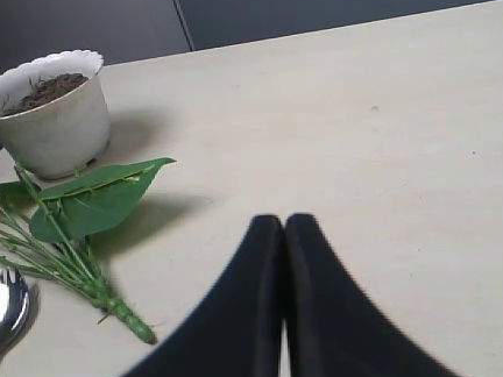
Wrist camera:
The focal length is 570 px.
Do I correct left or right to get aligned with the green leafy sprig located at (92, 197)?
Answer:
Left.
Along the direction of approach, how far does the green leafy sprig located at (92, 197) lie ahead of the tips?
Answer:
Around 29.6 cm.
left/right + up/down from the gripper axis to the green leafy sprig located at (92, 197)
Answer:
14.6 cm left / 15.4 cm down.
